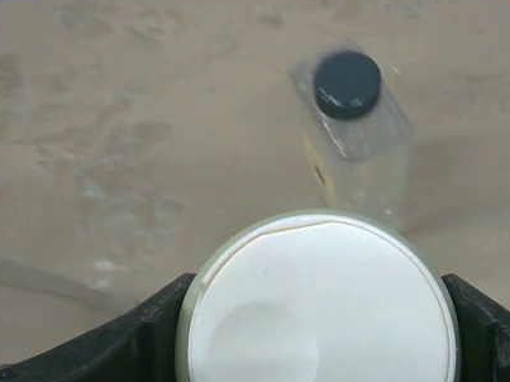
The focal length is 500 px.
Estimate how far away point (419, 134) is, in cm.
43.8
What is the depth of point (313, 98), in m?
0.265
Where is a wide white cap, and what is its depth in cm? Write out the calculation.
Pixel: (318, 364)
Edge pixels: (177, 356), (457, 356)
Size in the image = 457 - 177 = 280 px
Actual size: about 6.0 cm
Distance = focal length * actual size / size in the image = 500 * 6.0 / 280 = 10.7 cm
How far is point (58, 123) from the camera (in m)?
0.470
